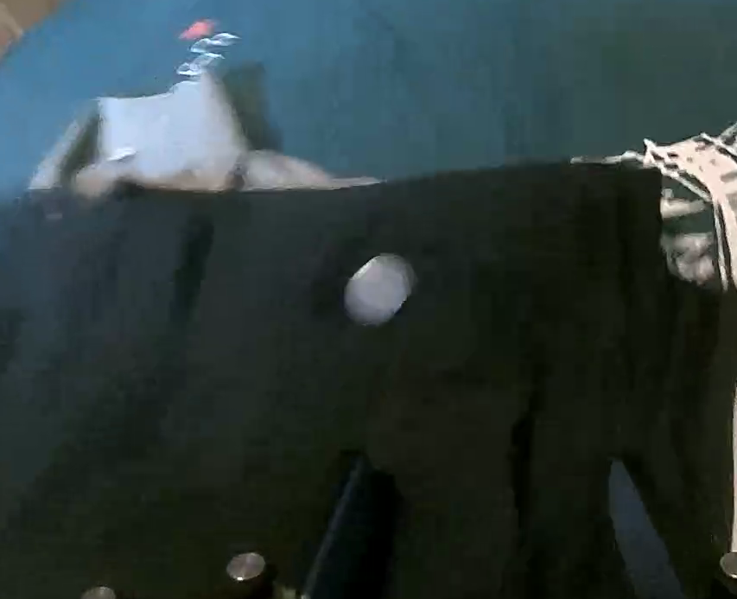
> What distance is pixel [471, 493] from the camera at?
roughly 4.2 inches
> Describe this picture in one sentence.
A blurry view shows dark cloth with a small pale round object on it, in front of a teal surface with some white items and whitish stringy material at the right.
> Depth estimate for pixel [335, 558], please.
roughly 3.3 inches
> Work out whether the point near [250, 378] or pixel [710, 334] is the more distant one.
the point near [250, 378]
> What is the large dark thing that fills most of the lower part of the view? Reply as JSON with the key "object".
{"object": "dark cloth"}
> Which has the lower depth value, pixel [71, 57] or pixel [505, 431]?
pixel [505, 431]
